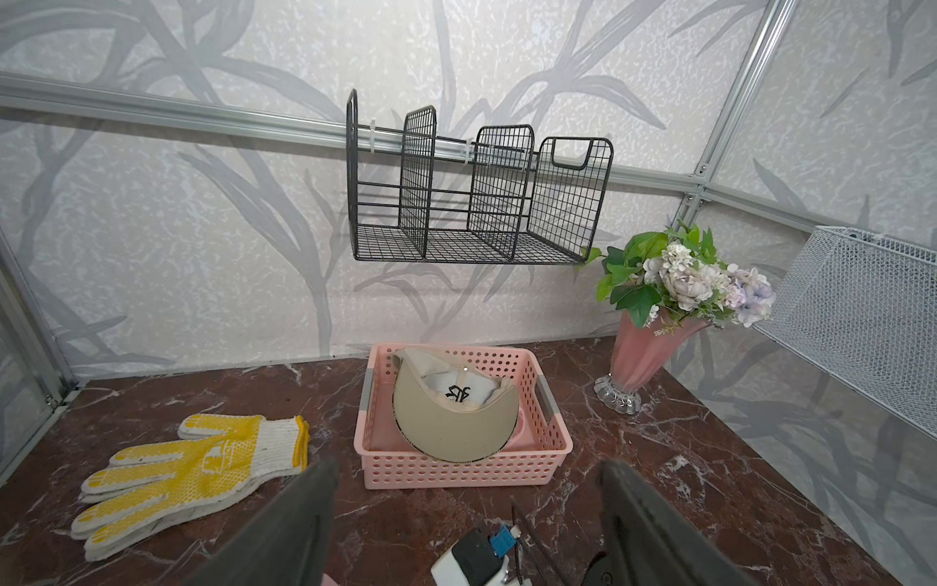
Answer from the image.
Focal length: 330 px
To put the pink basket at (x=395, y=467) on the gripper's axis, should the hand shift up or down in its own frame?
Move the gripper down.
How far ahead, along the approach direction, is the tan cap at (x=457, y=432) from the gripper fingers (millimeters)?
238 mm.
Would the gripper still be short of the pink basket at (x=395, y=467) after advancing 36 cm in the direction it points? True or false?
false
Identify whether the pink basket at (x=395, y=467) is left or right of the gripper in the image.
Left, judging by the image.
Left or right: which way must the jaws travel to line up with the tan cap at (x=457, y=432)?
Left, I think.
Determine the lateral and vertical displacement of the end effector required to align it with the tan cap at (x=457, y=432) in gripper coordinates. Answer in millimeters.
It's 12 mm to the left and 254 mm down in the gripper's frame.
